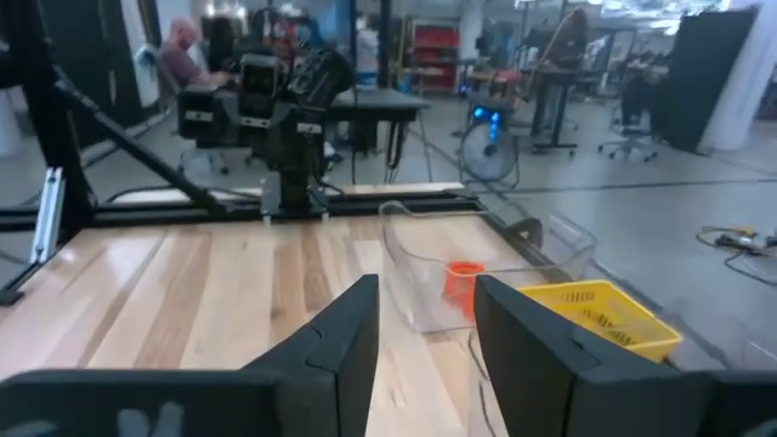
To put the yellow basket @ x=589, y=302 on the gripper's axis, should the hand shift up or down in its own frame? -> down
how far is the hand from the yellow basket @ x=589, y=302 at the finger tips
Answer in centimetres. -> 44.9 centimetres
